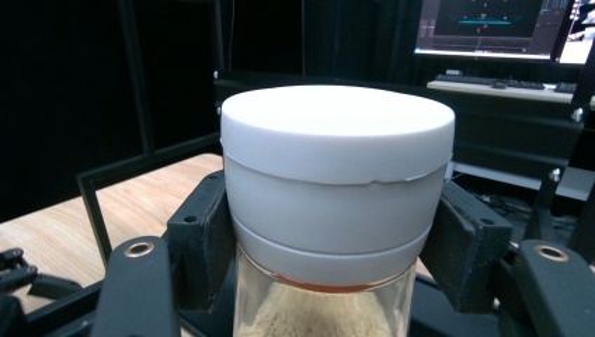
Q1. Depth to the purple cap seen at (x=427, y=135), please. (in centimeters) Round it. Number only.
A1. Not in frame

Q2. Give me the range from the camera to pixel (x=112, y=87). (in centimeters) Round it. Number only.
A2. 108

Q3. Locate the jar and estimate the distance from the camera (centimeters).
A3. (x=337, y=211), 6 centimetres

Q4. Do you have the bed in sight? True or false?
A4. False

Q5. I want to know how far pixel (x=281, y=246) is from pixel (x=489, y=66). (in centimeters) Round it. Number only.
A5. 180

